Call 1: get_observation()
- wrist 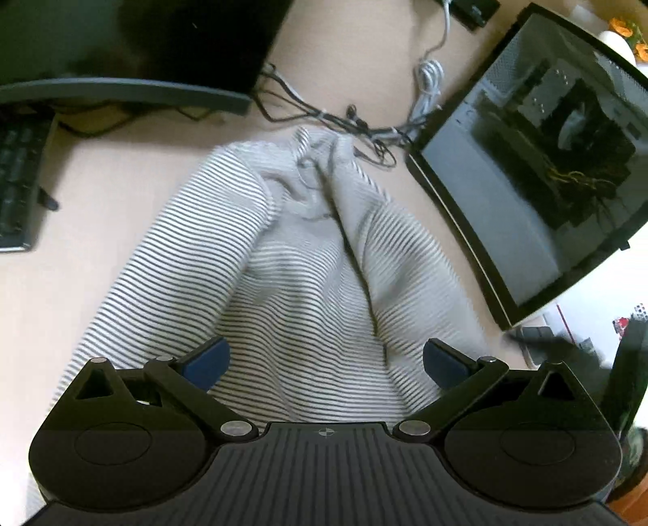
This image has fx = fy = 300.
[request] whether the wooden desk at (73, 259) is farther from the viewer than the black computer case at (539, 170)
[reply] no
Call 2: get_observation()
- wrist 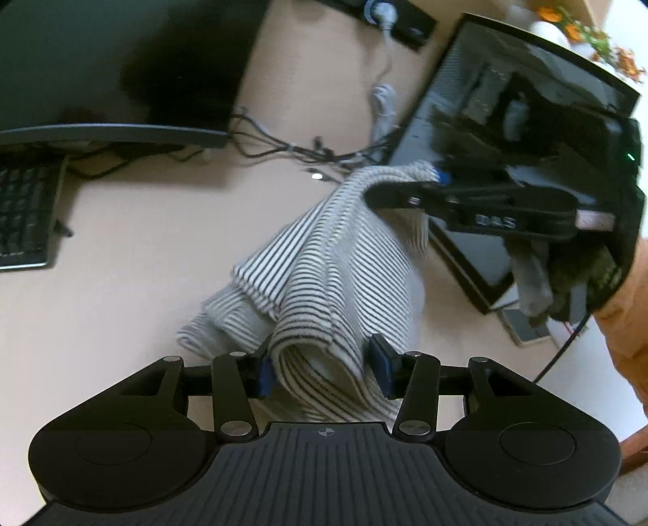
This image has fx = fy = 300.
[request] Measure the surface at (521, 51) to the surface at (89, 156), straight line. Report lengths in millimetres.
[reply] 712 millimeters
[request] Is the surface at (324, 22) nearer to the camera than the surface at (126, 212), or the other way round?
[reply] the surface at (126, 212)
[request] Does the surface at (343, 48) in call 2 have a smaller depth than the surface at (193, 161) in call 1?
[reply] no
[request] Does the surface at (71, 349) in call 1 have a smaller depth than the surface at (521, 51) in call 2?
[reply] yes
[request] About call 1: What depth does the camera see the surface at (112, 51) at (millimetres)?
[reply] 137 millimeters
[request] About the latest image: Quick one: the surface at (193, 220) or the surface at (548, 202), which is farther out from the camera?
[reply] the surface at (193, 220)
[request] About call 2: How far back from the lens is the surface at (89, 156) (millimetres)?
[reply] 308 millimeters
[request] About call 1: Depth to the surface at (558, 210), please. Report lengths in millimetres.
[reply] 310 millimeters
